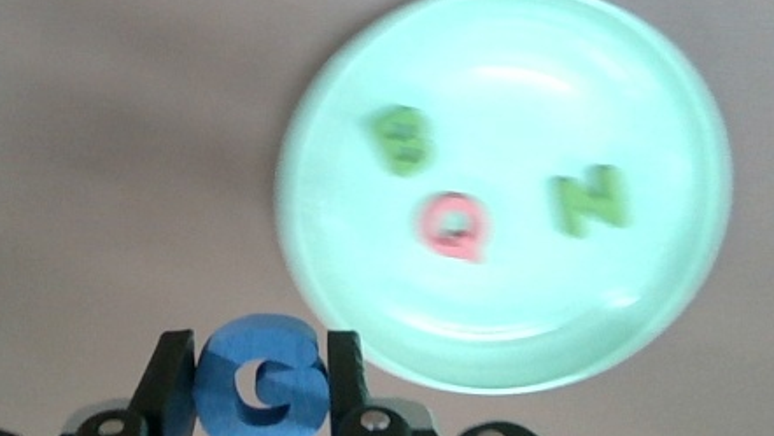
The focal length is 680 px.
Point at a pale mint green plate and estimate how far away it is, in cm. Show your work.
Pixel: (503, 179)
Edges: (277, 189), (731, 189)
Span in the image = 731 - 277 = 454 px
Real span ~ 20.4 cm
Depth = focal length * real span / span in the image = 680 * 20.4 / 454 = 30.6 cm
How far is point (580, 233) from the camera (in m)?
0.330
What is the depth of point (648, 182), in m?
0.320
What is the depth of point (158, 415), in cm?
12.3
